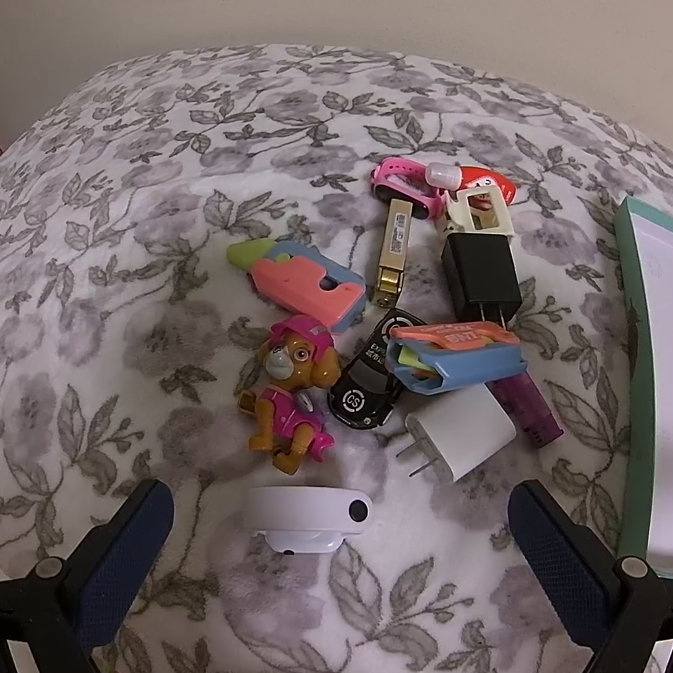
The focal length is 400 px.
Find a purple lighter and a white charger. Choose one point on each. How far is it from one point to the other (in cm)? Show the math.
Purple lighter: at (518, 393), depth ≈ 21.2 cm
White charger: at (463, 425), depth ≈ 18.9 cm
Gap in the image plane ≈ 4.3 cm
Depth gap = 21.2 − 18.9 = 2.3 cm
Straight-line distance = √(gap in the image plane² + depth gap²) = √(4.3² + 2.3²) = 4.9 cm
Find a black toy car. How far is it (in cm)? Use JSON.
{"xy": [366, 390], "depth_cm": 20.9}
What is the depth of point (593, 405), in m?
0.215
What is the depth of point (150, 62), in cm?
48.0
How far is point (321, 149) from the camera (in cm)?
32.1
